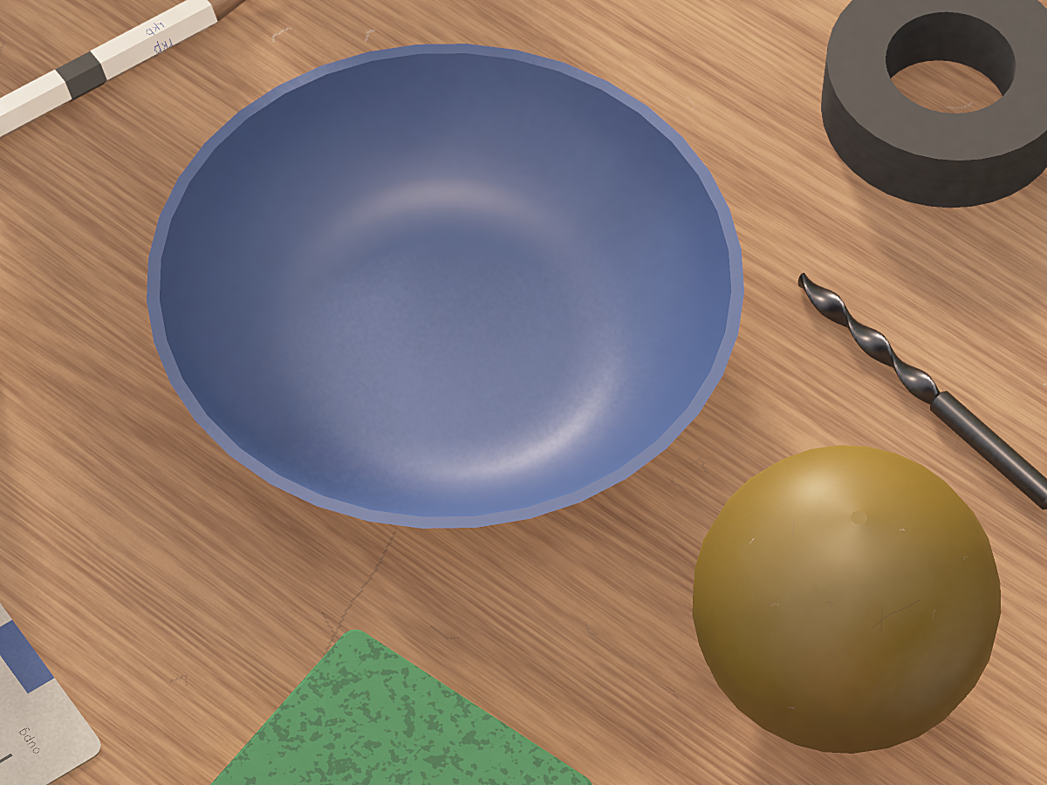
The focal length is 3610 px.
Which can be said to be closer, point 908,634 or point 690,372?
point 908,634

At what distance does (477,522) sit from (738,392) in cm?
8.6

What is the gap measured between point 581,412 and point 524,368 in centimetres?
1.9

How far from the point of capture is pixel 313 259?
2.853ft

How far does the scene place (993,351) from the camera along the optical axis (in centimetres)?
86.2

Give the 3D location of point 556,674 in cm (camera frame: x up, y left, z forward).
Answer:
(-6.3, -0.7, 81.2)

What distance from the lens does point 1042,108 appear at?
0.879 m

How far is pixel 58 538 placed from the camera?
2.725 ft

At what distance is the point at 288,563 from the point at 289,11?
0.164m

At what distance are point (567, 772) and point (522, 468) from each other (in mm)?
101

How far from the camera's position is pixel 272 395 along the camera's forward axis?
2.770ft

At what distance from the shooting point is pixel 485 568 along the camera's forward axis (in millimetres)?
827

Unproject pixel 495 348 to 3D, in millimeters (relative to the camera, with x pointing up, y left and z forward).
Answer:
(10, 7, 856)

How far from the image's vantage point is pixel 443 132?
2.889 ft

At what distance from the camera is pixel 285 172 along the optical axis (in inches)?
34.29

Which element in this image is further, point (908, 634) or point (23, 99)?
point (23, 99)

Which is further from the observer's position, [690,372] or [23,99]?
[23,99]
